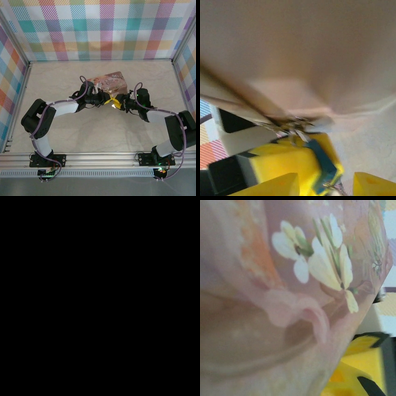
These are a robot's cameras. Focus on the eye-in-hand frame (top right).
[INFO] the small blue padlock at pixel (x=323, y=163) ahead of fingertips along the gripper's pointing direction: 10 millimeters
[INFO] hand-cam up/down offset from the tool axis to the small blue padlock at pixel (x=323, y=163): up by 3 millimeters
